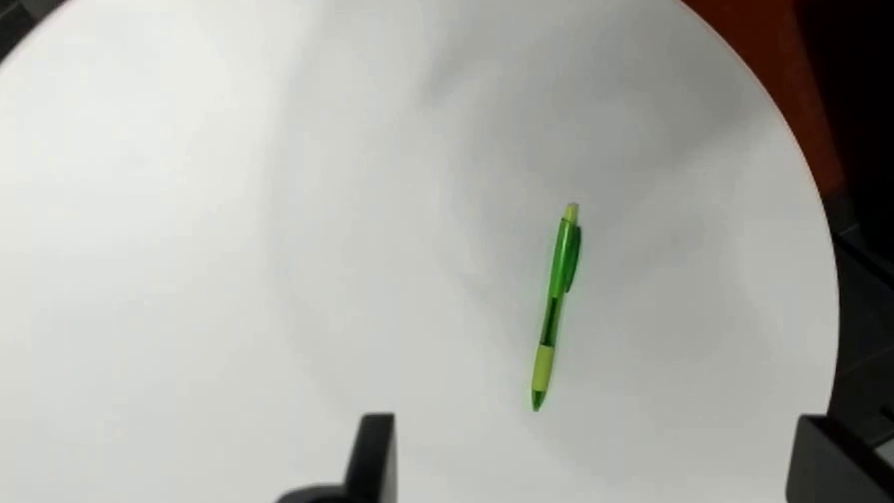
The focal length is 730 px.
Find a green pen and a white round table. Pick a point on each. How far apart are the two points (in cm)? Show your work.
Green pen: at (554, 306), depth: about 45.6 cm
White round table: at (138, 296), depth: about 43.4 cm
Difference in the image plane: about 25.0 cm
Depth difference = 45.6 - 43.4 = 2.2 cm
Straight-line distance = sqrt(difference in the image plane^2 + depth difference^2) = sqrt(25.0^2 + 2.2^2) = 25.1 cm
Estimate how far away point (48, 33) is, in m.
0.377
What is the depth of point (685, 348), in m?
0.484
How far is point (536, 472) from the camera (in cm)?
51.3
